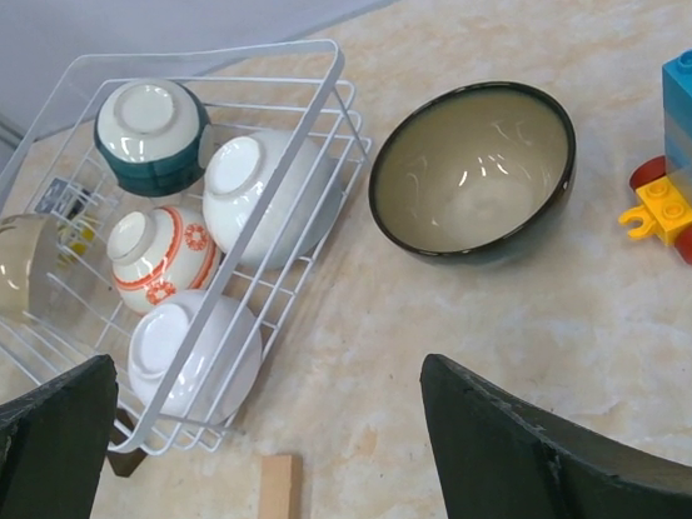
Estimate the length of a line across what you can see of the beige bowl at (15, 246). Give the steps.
Real span ≈ 10.1 cm
Opposite edges: (13, 215), (13, 320)
Span in the image = 320 - 215 = 105 px
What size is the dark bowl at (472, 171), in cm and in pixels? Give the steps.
Real span ≈ 12.3 cm
Opposite edges: (375, 163), (571, 178)
Span in the image = √((571 - 375)² + (178 - 163)²) = 197 px
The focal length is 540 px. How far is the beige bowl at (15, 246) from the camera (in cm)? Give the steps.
Distance from the camera = focal length · real span / span in the image = 540 · 10.1 / 105 = 51.9 cm
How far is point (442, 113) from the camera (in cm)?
35.8
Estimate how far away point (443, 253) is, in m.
0.310
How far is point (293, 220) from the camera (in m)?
0.401
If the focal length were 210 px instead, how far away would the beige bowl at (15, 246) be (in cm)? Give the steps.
Distance from the camera = focal length · real span / span in the image = 210 · 10.1 / 105 = 20.2 cm
